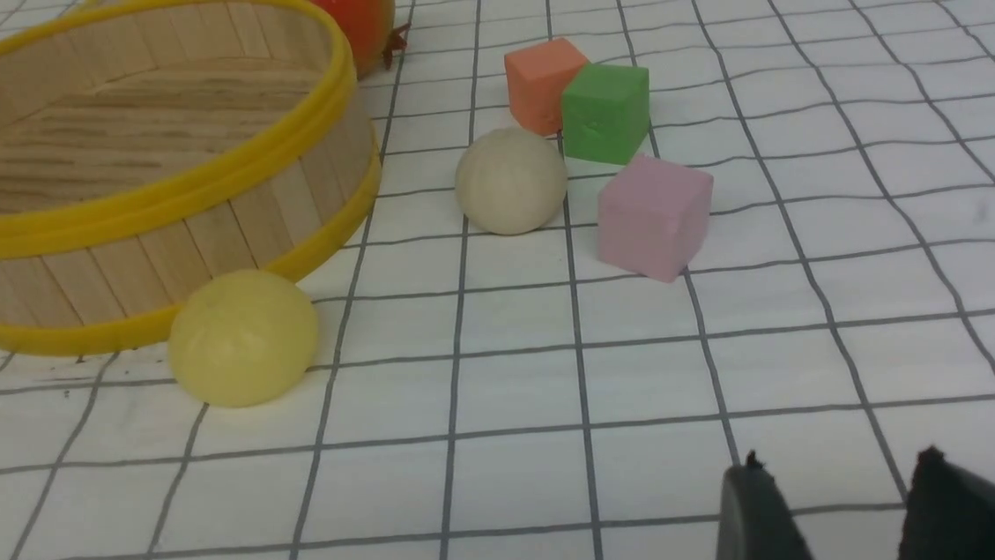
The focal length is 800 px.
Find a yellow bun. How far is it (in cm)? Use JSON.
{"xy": [242, 338], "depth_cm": 28.9}
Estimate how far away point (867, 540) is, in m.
0.239
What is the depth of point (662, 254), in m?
0.323
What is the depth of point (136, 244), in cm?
30.3
